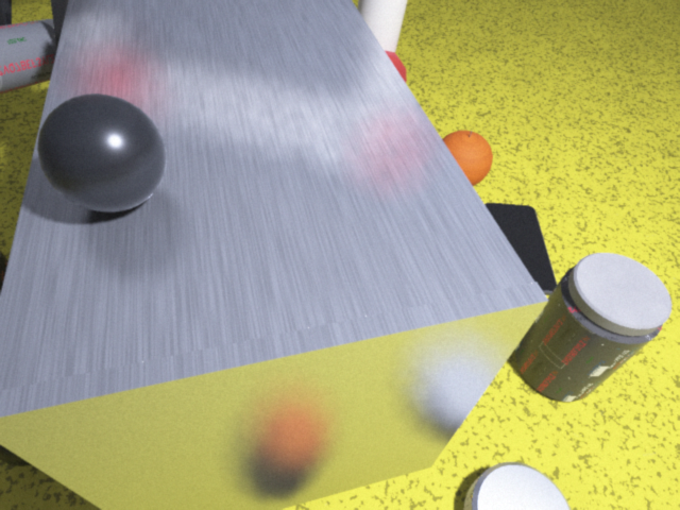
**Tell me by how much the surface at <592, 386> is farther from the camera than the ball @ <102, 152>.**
around 0.246 meters

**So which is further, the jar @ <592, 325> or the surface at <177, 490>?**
the jar @ <592, 325>

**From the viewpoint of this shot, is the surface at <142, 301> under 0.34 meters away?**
yes

